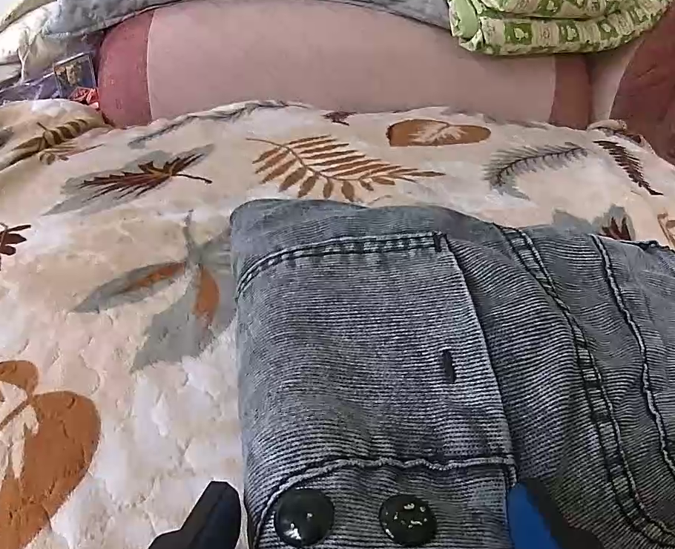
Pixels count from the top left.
- Less than 50 cm between the lens and the spot at (115, 229)? True or false?
- true
- From the camera, how far is the spot at (657, 309)?
- 16.6 cm
- Say which is more distant from the camera: the spot at (402, 519) or the spot at (65, 428).
- the spot at (65, 428)
- how far away is the spot at (81, 343) from the camera in this shot
- 20.4 cm
- Give me the depth of the spot at (555, 72).
- 64.0 cm
- Could you estimate how far the spot at (118, 90) is from the camera?
- 59.3 cm
